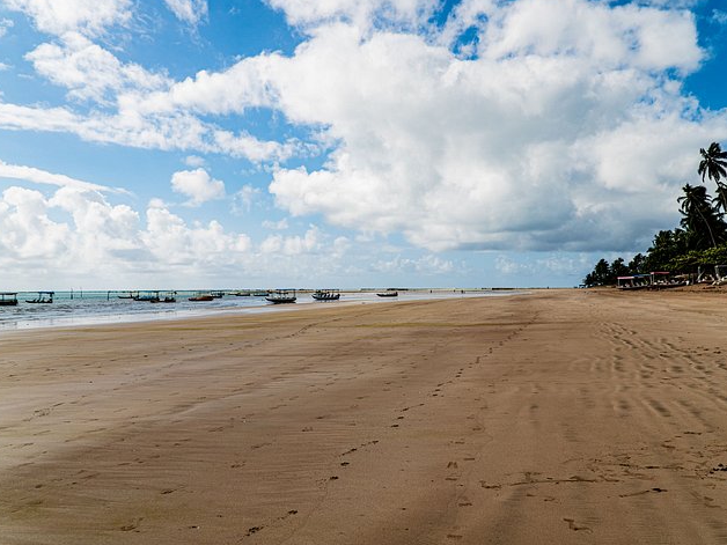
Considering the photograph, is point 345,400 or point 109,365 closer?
point 345,400

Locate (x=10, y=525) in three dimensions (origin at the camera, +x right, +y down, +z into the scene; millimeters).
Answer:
(-3185, 2303, 4320)

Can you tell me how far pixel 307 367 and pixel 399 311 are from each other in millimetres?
26066

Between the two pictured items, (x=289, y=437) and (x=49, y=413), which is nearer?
(x=289, y=437)

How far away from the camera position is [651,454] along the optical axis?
16.7 feet

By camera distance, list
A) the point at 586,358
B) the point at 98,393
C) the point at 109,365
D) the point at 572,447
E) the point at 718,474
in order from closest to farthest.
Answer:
the point at 718,474 → the point at 572,447 → the point at 98,393 → the point at 586,358 → the point at 109,365

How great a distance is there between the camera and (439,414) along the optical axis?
23.6 feet

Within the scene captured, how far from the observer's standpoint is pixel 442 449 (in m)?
5.62

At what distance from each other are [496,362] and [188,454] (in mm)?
8215

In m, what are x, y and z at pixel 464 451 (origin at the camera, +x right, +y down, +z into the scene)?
(1.26, 2.21, 5.49)

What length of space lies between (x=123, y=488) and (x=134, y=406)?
4.05 meters

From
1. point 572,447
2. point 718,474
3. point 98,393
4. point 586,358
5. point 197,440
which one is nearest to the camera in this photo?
point 718,474

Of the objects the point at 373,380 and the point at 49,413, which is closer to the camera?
the point at 49,413

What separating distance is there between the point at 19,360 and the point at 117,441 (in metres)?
12.0

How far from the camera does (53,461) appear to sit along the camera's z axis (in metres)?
5.97

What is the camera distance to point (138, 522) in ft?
13.9

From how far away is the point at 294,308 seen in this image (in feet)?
188

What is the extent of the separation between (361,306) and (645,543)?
50463 mm

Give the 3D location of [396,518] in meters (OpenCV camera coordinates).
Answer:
(0.30, 2.17, 3.97)

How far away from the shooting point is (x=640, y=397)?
758 centimetres

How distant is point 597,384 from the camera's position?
28.6 feet

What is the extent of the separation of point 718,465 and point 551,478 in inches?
73.7

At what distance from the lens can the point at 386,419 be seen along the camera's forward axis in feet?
23.2
